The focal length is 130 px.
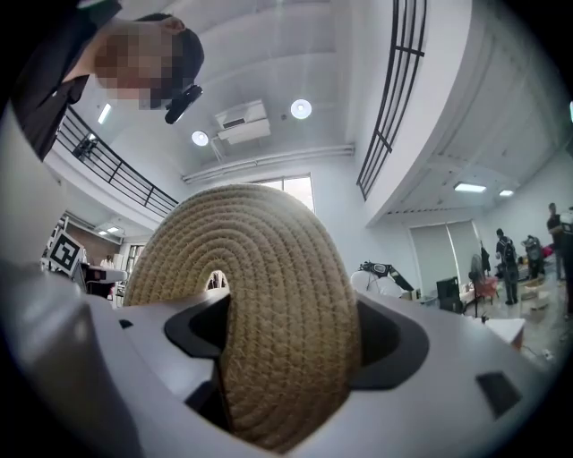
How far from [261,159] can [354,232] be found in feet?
11.47

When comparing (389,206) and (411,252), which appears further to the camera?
(411,252)

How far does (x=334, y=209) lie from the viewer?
338.3 centimetres

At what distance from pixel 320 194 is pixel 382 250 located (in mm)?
2162

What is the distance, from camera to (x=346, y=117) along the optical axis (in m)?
3.49

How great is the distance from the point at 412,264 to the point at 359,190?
7.703 feet

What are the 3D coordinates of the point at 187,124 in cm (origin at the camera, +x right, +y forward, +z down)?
(-373.7, 350.8, -365.7)

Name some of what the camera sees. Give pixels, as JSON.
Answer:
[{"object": "lid", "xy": [269, 304]}]

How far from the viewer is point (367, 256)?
2.78m

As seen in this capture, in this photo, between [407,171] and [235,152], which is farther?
[235,152]

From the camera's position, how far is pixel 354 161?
3853mm

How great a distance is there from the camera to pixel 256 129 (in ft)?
11.31

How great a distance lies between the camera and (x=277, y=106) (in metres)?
3.34

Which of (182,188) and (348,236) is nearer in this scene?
(348,236)

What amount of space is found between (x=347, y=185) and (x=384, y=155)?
5.116 feet

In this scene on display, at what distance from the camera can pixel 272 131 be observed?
4058 millimetres

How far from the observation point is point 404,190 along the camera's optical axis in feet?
6.82

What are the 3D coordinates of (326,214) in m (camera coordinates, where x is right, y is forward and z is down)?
(0.936, 3.380, -0.270)
